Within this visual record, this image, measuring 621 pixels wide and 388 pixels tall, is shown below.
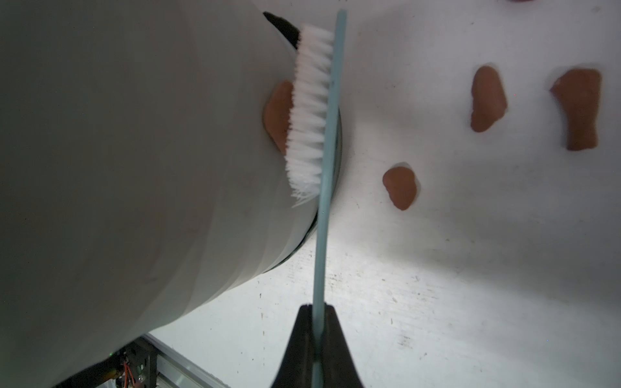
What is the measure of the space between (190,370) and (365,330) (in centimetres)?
23.7

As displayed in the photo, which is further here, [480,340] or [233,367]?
[233,367]

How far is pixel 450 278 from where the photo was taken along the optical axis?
5.51 inches

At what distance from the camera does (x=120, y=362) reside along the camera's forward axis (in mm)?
310

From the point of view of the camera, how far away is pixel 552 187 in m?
0.118

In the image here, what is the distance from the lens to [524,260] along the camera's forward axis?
0.124 meters

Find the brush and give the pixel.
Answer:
(311, 110)

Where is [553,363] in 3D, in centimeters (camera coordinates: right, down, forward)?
(13.3, 8.7, 11.9)

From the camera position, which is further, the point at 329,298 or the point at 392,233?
the point at 329,298

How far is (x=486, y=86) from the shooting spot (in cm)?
12.9

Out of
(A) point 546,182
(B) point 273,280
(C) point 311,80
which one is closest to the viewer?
(C) point 311,80

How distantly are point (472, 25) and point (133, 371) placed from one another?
506mm

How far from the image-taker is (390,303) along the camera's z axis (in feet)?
0.514

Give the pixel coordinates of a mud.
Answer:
(275, 113)

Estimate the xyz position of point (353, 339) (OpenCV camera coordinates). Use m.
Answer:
(0.033, 0.106, 0.170)

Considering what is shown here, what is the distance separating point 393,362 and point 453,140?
149 millimetres

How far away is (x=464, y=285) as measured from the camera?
0.448ft

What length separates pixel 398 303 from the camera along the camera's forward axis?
0.155m

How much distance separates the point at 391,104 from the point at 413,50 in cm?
3.5
